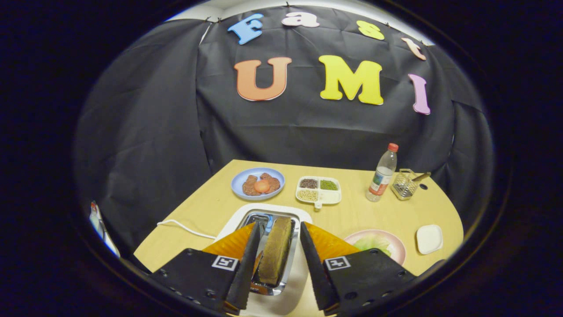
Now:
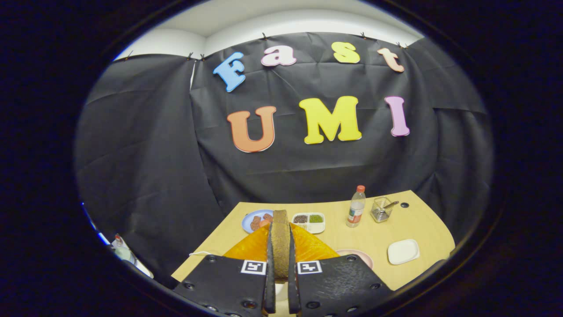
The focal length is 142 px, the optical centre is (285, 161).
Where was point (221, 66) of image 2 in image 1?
[237, 24]
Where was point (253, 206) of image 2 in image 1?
[249, 164]
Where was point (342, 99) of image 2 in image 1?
[366, 62]
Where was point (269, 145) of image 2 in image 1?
[278, 95]
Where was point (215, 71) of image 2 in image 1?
[230, 29]
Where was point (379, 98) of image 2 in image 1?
[403, 73]
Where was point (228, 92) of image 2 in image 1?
[241, 44]
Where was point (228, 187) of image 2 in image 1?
[223, 141]
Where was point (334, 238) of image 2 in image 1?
[352, 213]
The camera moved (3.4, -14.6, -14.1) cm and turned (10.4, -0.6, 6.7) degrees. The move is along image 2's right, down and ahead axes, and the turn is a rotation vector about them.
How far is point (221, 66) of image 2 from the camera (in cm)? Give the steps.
Match in image 1: (237, 24)
Lens distortion: too large to triangulate
Estimated depth ≈ 74.5 cm
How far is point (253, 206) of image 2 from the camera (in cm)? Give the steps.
Match in image 1: (249, 164)
Lens distortion: too large to triangulate
Estimated depth ≈ 82.0 cm
